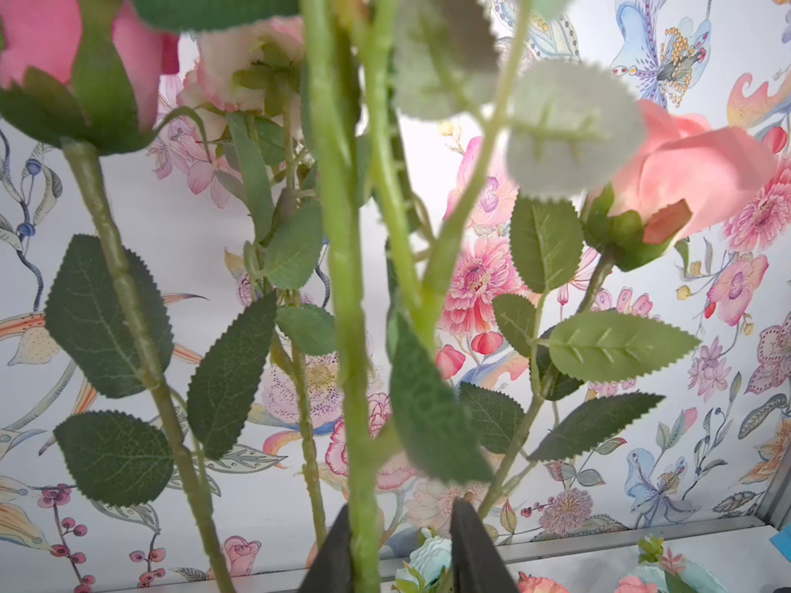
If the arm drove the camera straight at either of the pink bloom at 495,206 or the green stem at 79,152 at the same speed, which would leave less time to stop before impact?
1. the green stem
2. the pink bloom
1
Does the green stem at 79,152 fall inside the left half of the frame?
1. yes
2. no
1
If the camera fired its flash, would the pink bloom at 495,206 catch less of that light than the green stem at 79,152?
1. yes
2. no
1
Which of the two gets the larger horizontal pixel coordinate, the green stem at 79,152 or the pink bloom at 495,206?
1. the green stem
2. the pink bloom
2
